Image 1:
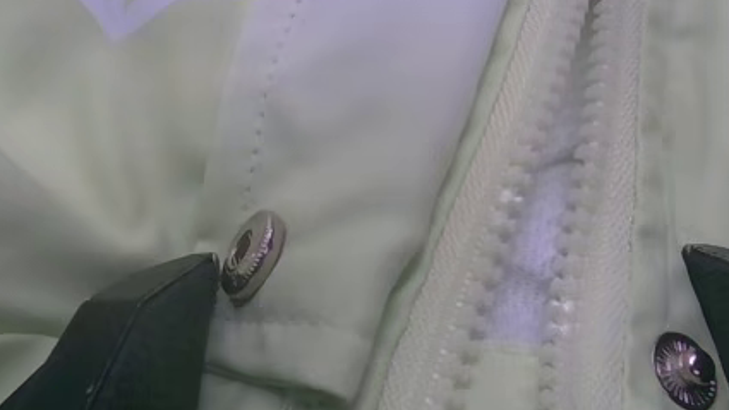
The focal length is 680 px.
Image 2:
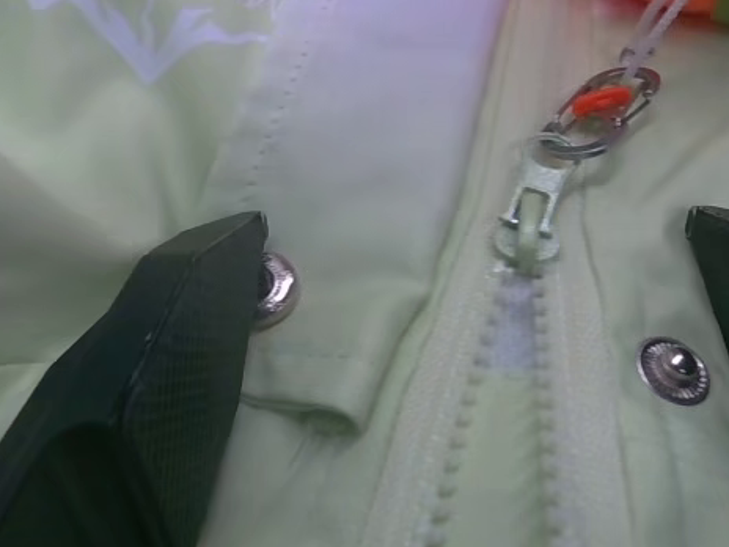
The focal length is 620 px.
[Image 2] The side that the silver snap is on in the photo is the right.
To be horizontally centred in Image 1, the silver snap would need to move left.
